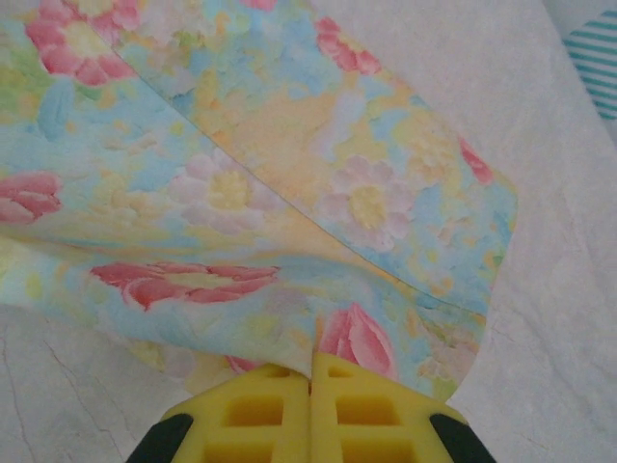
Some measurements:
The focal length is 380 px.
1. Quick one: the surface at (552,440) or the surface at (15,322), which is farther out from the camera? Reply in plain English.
Of the pair the surface at (15,322) and the surface at (552,440), the one farther out is the surface at (552,440).
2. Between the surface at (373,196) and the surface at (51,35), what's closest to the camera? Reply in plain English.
Of the two, the surface at (373,196) and the surface at (51,35), the one nearest the camera is the surface at (51,35).
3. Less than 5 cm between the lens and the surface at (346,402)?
no
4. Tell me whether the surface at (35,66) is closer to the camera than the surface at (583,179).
yes
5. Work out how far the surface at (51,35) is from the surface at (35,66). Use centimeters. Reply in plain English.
The distance separating the surface at (51,35) and the surface at (35,66) is roughly 1.7 cm.
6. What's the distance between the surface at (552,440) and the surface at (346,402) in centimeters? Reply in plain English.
The Euclidean distance from the surface at (552,440) to the surface at (346,402) measures 29.1 cm.
